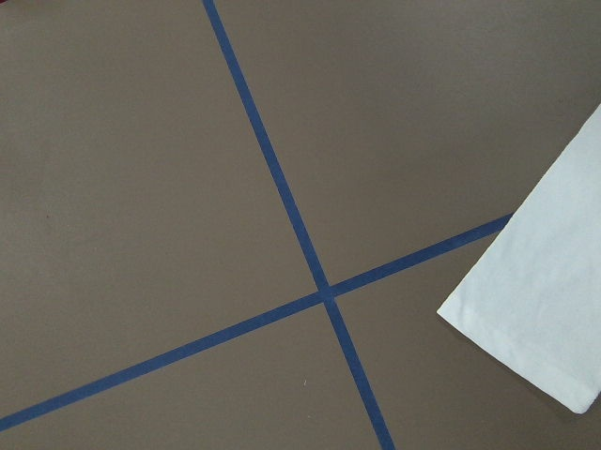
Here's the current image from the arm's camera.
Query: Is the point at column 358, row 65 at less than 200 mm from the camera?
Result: No
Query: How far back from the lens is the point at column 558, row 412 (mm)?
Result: 337 mm
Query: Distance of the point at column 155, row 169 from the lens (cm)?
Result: 39.8 cm
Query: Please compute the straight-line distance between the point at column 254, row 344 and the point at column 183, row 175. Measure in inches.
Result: 6.4 in
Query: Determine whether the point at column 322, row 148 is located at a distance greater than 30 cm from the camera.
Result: Yes
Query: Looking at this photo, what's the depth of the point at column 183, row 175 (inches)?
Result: 15.5 in
